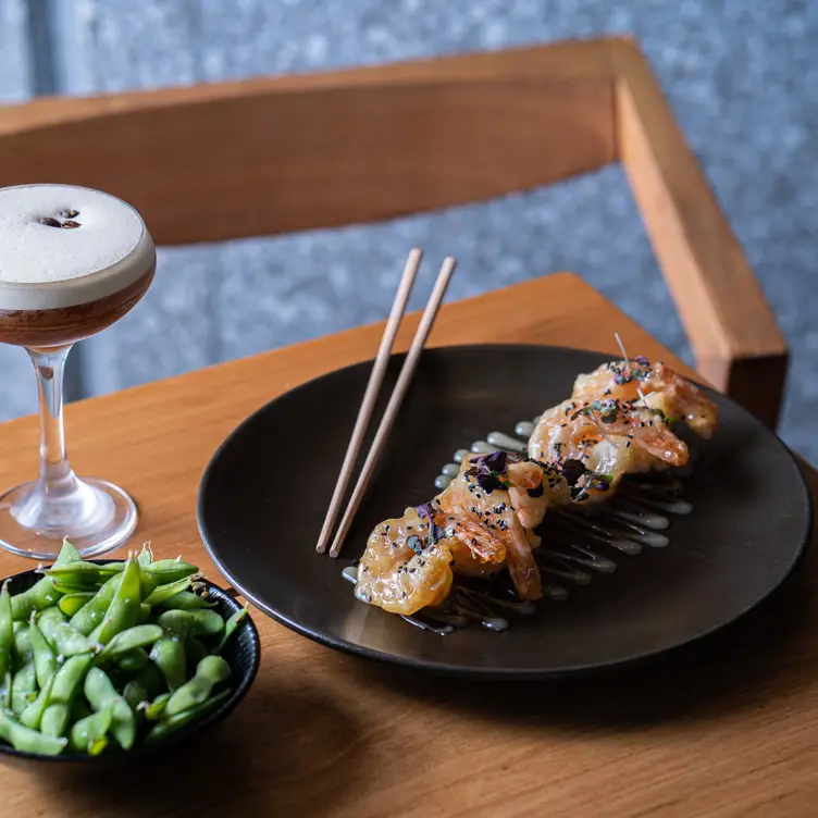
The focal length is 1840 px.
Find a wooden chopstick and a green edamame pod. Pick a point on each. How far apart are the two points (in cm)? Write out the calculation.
Wooden chopstick: pixel (395, 401), depth ≈ 92.6 cm
Green edamame pod: pixel (115, 703), depth ≈ 70.5 cm
Offset in the image plane ≈ 15.7 cm
Depth offset = 92.6 − 70.5 = 22.1 cm
Distance = √(offset in the image plane² + depth offset²) = √(15.7² + 22.1²) = 27.1 cm
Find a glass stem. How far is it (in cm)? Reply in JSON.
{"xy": [52, 421], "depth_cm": 86.5}
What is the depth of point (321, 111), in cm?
121.9
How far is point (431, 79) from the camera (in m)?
1.23
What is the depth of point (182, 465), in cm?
92.4
